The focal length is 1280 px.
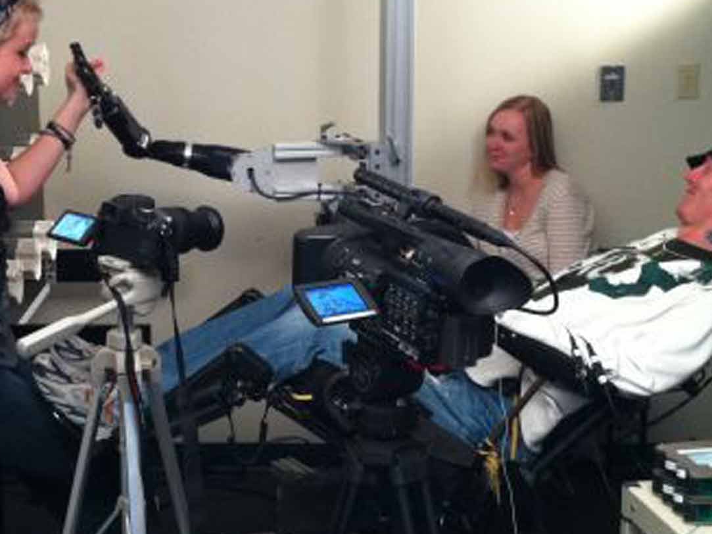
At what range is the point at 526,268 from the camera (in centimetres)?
349

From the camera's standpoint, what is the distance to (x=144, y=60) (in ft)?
12.5

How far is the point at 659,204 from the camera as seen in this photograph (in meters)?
4.04

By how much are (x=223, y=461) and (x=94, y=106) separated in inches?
52.6

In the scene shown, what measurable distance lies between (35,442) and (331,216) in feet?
2.77

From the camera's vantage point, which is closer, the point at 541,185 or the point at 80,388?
the point at 80,388

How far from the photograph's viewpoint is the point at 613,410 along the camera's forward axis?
252cm

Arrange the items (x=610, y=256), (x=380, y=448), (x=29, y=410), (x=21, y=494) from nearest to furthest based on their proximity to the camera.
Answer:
(x=380, y=448), (x=29, y=410), (x=610, y=256), (x=21, y=494)

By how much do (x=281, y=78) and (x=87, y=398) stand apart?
166 cm

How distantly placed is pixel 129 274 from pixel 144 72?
6.37ft

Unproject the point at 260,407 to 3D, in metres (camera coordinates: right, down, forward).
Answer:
(-0.30, 0.44, 4.03)

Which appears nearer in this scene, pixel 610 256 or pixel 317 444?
pixel 610 256

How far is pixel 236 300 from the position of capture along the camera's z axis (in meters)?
3.81

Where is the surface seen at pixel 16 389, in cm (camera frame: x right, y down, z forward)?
(-64, 23, 243)

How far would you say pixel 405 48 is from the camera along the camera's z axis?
353cm

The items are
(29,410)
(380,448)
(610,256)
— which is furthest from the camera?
(610,256)

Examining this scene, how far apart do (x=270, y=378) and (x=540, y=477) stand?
0.62 metres

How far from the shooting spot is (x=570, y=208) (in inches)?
146

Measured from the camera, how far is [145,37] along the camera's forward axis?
3.80 meters

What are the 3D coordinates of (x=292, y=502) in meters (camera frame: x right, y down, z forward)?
(-0.13, 0.49, 2.67)

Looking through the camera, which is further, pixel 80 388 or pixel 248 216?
pixel 248 216

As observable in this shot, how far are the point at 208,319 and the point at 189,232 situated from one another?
5.77ft

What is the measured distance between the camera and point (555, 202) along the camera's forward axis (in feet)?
12.2
